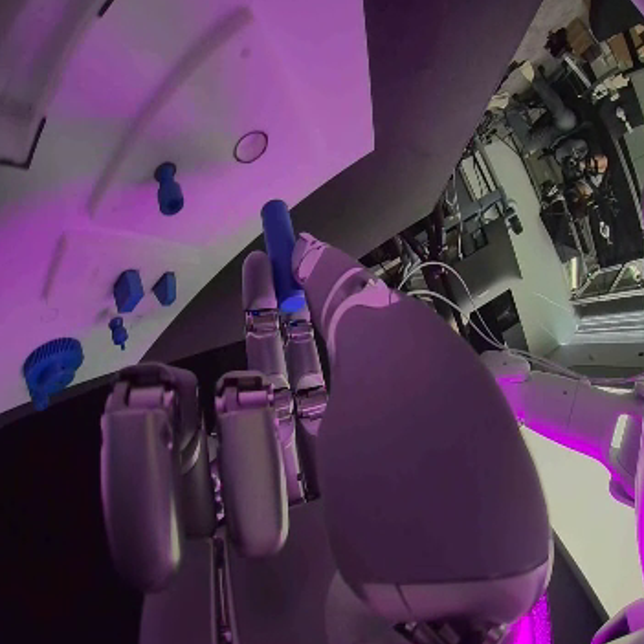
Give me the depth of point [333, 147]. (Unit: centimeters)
19.0 cm

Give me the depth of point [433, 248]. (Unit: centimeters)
70.3 cm

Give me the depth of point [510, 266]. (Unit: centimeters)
117.8 cm

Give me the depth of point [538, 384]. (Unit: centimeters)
29.3 cm

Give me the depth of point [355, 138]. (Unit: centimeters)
19.3 cm

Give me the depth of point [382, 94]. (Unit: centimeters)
15.8 cm

